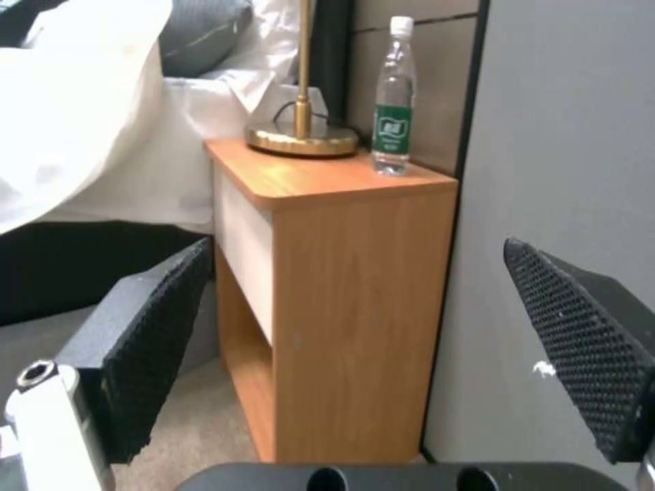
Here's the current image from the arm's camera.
the green-labelled plastic bottle seen at x=392, y=103 further from lens than the surface at x=214, y=342
=> No
How much distance separates the camera from the wooden nightstand seen at x=342, y=273? Round it.
=> 48 cm
How far from the camera would you say the surface at x=179, y=237 is? Round it.
=> 80 cm
I need the actual distance from the wooden nightstand seen at x=342, y=273 to the green-labelled plastic bottle seen at x=392, y=103, not the on-screen one. Round it.
=> 20 cm
Of the two, the surface at x=630, y=230 and the surface at x=397, y=350, which one is farther back?
=> The surface at x=397, y=350
need distance the surface at x=57, y=127 to the surface at x=91, y=277
Round it.
=> 26 cm
